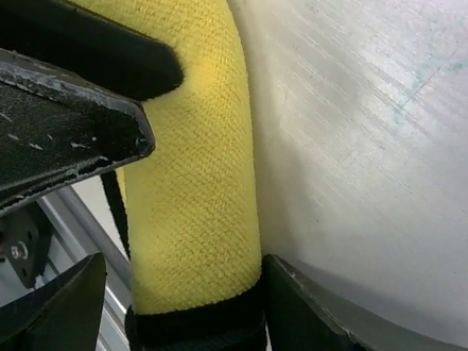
From the end effector fingertips to the yellow cloth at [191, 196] it is 0.034 m.
